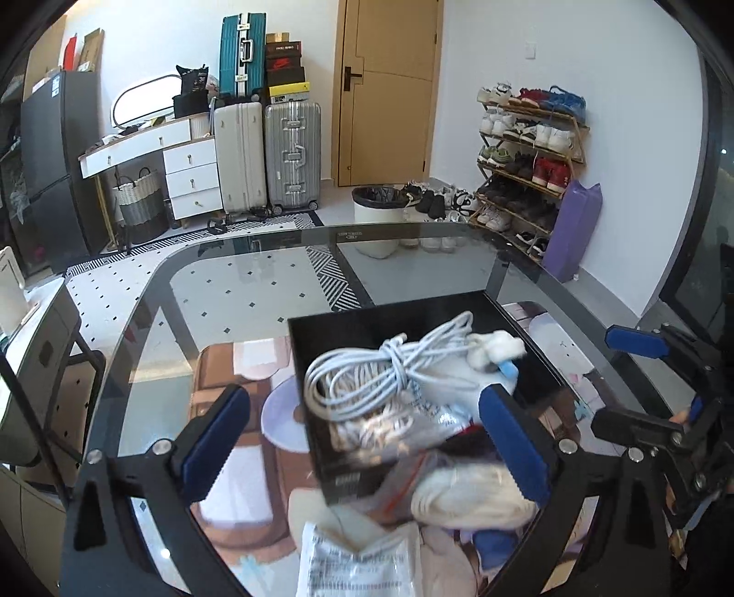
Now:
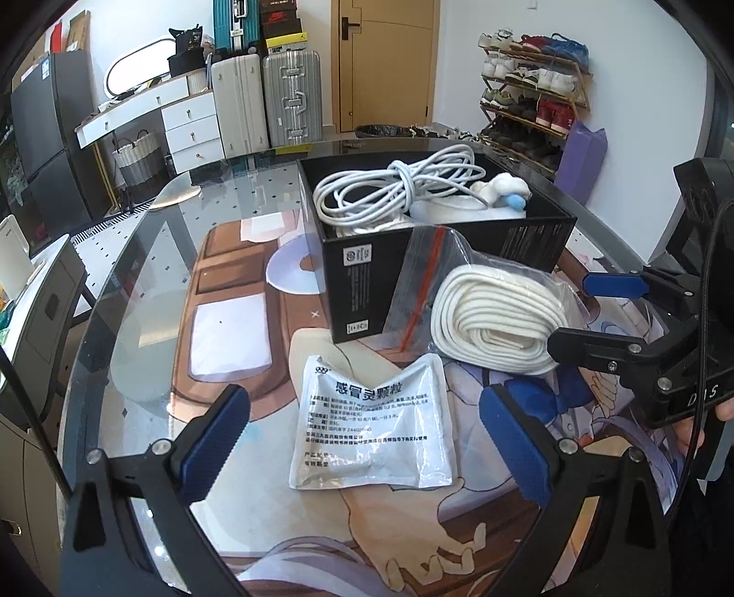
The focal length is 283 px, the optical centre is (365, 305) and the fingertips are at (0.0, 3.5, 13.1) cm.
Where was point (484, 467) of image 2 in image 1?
out of view
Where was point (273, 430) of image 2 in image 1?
[278, 571]
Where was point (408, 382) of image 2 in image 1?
[388, 549]
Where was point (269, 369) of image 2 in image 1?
[271, 524]
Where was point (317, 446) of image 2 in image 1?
[316, 590]
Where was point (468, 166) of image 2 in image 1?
[464, 330]
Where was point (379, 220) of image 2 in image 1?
[370, 412]
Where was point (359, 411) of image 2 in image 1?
[348, 566]
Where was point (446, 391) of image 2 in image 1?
[420, 547]
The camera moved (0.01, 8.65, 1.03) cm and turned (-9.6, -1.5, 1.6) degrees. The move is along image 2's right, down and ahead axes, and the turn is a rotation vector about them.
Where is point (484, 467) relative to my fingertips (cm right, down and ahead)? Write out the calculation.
Same point in image 1: out of view, so can't triangulate
Estimated depth ~ 11.7 cm
Right of the camera ~ 6.0 cm
Down from the camera ~ 8.2 cm
From the fingertips = (right, down, depth) - fingertips = (6.0, 8.2, 11.7) - (0.0, 3.5, 13.1) = (6.0, 4.7, -1.4) cm
Is that point where the fingertips would close? no
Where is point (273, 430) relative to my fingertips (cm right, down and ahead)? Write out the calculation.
Same point in image 1: (278, 571)
Lens distortion: too large to triangulate
Estimated depth ~ 13.0 cm
Right of the camera ~ -4.7 cm
Down from the camera ~ 6.5 cm
From the fingertips = (right, down, depth) - fingertips = (-4.7, 6.5, 13.0) - (0.0, 3.5, 13.1) = (-4.7, 3.0, -0.1) cm
Is that point where the fingertips would close? no
